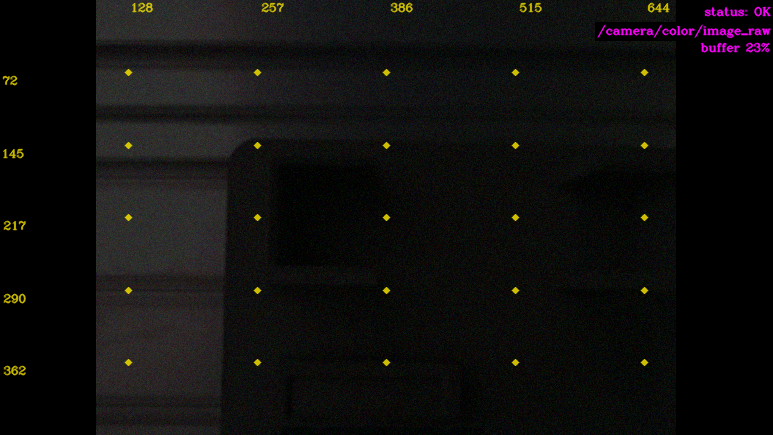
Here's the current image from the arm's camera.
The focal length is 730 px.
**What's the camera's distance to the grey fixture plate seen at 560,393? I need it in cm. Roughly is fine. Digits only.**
24

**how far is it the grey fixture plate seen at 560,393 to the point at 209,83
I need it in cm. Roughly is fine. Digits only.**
16

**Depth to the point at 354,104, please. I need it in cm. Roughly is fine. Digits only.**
25

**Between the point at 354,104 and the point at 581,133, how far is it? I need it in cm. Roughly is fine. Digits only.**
8

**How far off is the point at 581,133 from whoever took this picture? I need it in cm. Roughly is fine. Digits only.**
26

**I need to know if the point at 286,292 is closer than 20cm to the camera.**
No

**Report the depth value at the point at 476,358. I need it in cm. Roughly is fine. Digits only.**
24

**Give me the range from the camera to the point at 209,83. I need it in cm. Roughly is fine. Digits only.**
25

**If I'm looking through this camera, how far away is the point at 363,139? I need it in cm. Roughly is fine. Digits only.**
25

